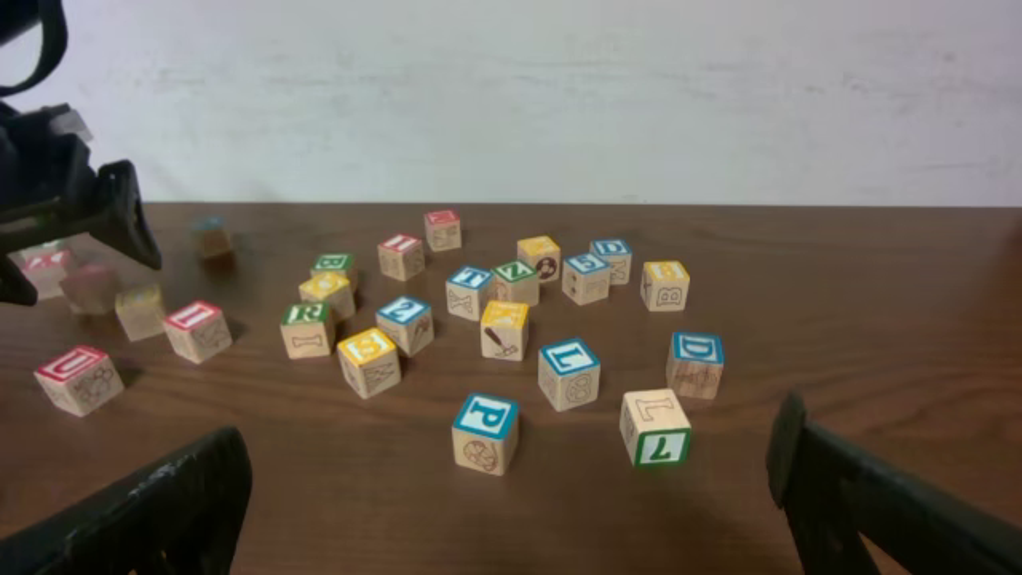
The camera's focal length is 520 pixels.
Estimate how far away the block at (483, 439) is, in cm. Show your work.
Real span ≈ 4.3 cm
Edge pixels: (476, 470), (494, 396)
Span in pixels = sqrt((494 - 476)^2 + (470 - 396)^2) = 76 px
Depth = focal length * real span / span in pixels = 520 * 4.3 / 76 = 29.4 cm
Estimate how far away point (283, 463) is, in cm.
30.3
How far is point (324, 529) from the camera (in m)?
0.267
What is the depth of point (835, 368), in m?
0.366
